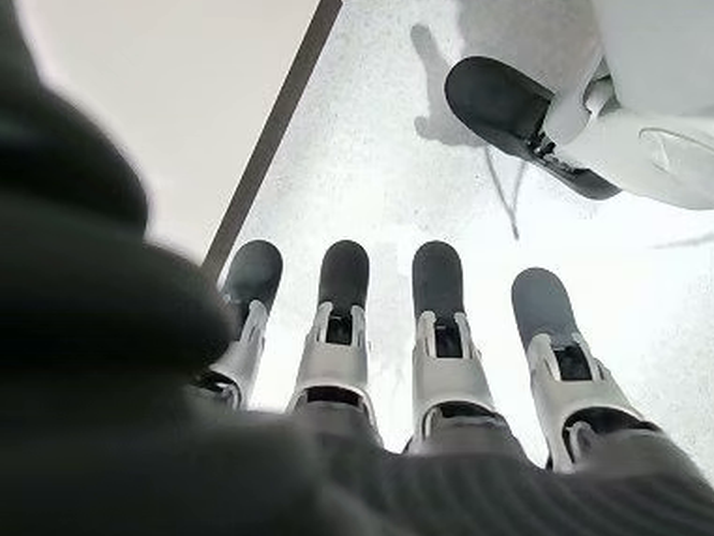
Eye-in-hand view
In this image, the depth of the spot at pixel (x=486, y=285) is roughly fifty-four centimetres.
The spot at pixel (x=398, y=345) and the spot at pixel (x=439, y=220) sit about thirteen centimetres from each other.
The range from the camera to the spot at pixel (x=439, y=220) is fifty-four centimetres.
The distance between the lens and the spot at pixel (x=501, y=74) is fifty centimetres.
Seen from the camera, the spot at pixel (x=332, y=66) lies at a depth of fifty-four centimetres.
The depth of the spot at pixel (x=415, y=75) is fifty-four centimetres.
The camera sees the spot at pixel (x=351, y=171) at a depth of fifty-five centimetres.
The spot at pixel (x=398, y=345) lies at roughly fifty-six centimetres from the camera.
